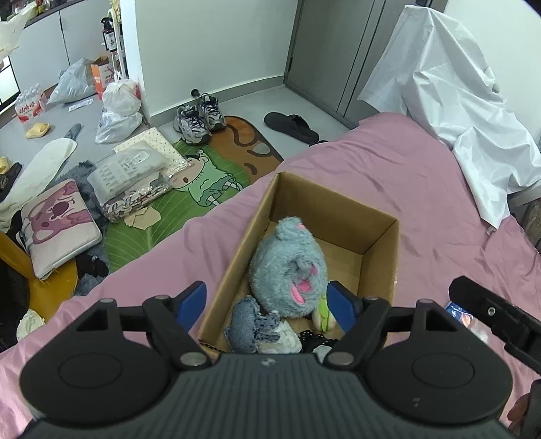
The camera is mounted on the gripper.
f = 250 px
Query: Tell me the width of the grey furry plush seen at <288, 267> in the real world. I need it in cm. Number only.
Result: 8.4
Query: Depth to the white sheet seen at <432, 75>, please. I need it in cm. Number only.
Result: 50.5
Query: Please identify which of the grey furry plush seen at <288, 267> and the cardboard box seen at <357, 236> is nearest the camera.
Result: grey furry plush
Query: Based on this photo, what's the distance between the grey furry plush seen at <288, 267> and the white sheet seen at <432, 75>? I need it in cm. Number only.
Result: 69.8
